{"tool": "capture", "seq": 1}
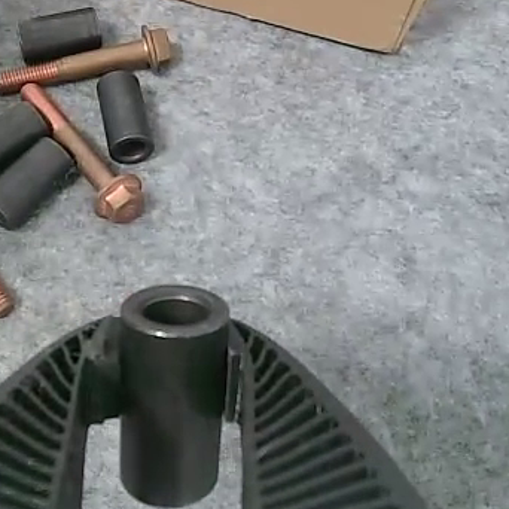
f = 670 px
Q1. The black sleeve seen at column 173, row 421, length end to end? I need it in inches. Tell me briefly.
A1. 1.7 inches.

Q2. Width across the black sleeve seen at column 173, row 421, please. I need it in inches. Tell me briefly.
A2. Around 0.8 inches across.

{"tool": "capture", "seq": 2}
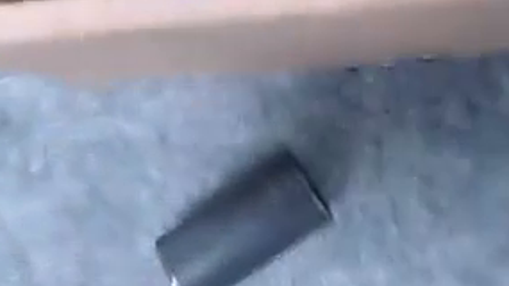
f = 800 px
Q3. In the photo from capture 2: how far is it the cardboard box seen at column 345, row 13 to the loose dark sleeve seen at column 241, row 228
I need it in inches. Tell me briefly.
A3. Just about 2.4 inches.

